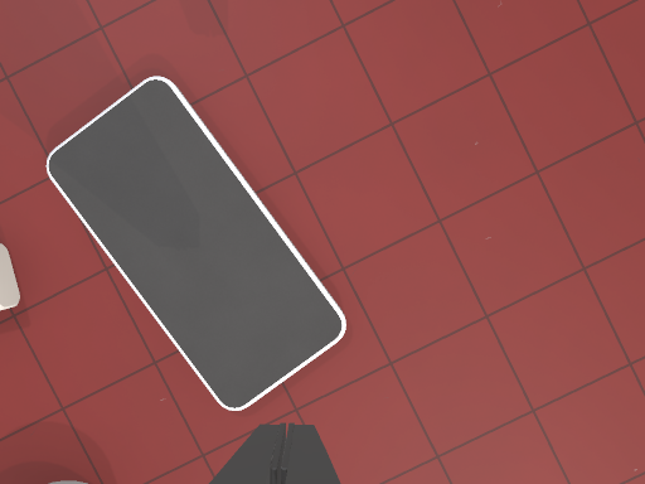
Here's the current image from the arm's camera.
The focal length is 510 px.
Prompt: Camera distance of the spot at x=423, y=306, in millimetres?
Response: I'd estimate 241 mm.

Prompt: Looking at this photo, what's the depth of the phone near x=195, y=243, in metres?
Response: Estimated at 0.233 m.

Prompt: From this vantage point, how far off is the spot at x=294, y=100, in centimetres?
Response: Its depth is about 23.7 cm.

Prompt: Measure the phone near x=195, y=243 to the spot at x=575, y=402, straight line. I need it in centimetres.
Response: Best guess: 19.4 cm.

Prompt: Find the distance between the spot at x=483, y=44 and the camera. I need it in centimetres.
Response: About 23.5 cm from the camera.

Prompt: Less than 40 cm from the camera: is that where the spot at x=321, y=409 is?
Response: yes

